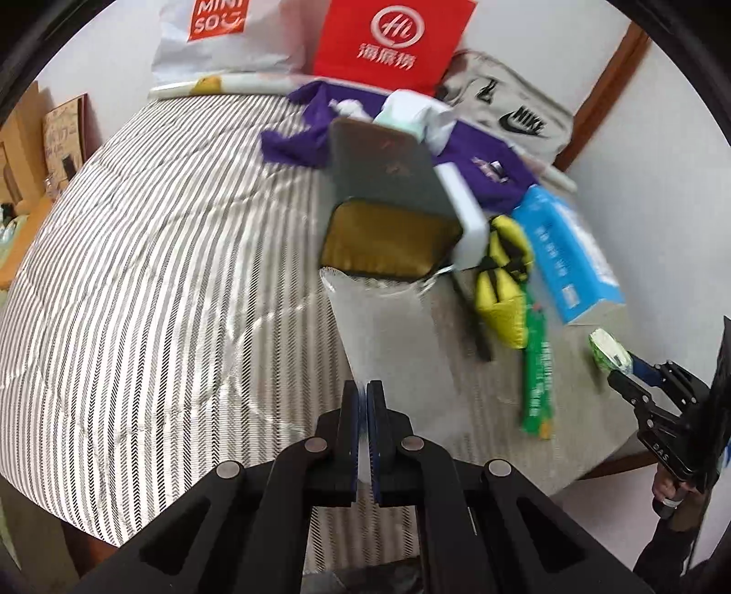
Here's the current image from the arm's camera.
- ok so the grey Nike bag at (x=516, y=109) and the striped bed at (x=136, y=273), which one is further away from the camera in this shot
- the grey Nike bag
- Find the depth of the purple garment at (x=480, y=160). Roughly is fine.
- around 35 cm
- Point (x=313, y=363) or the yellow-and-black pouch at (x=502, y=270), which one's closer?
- point (x=313, y=363)
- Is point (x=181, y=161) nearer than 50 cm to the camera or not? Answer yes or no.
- yes
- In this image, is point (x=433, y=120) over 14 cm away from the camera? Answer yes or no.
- yes
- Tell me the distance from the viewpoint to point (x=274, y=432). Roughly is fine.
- around 13 cm
